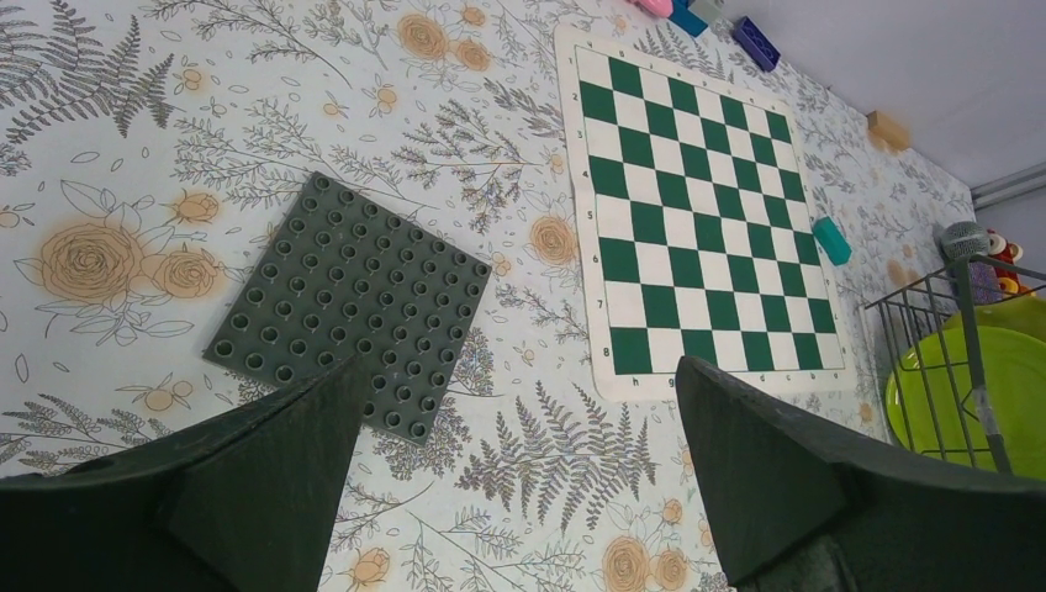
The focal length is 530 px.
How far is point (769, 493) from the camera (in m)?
0.09
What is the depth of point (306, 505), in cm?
10.9
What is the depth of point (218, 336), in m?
0.27
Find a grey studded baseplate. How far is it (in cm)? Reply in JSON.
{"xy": [364, 289], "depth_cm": 31.5}
